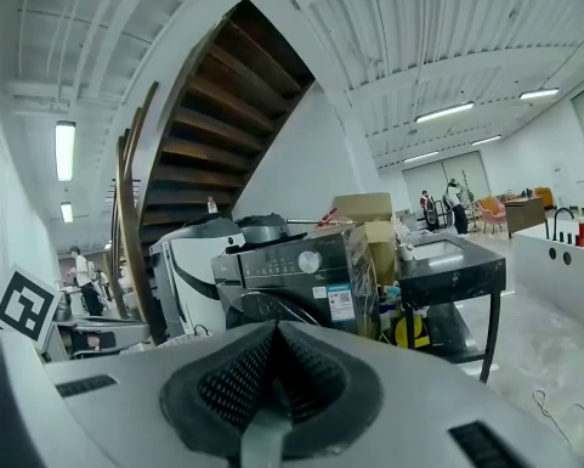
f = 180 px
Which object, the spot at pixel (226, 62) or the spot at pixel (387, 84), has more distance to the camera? Farther: the spot at pixel (387, 84)
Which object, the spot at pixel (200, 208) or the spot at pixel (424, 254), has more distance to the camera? Farther: the spot at pixel (200, 208)
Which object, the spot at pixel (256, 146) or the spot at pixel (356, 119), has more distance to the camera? Farther: the spot at pixel (356, 119)
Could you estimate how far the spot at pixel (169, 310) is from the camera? I'd say 3.7 feet.
